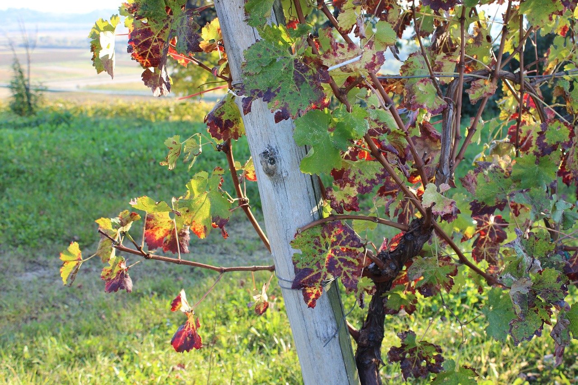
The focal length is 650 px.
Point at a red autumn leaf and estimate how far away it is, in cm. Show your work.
Location: (326, 259)
Opposite edges: (299, 288), (352, 230)
Size in pixels = √((352 - 299)² + (288 - 230)²) = 79 px
True size ≈ 13.5 cm
Depth = focal length · true size / size in pixels = 650 · 13.5 / 79 = 111.1 cm
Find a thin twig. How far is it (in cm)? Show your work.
Location: (183, 261)
Opposite edges: (98, 231), (273, 269)
Size in pixels = √((273 - 98)² + (269 - 231)²) = 179 px
True size ≈ 34.3 cm
Depth = focal length · true size / size in pixels = 650 · 34.3 / 179 = 124.6 cm
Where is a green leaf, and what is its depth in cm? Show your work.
Location: (284, 74)
Opposite edges: (254, 44), (316, 105)
Size in pixels = √((316 - 254)² + (105 - 44)²) = 87 px
True size ≈ 12.8 cm
Depth = focal length · true size / size in pixels = 650 · 12.8 / 87 = 95.6 cm
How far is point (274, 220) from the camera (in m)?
1.20
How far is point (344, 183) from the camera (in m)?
1.13
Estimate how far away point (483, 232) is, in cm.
144.2
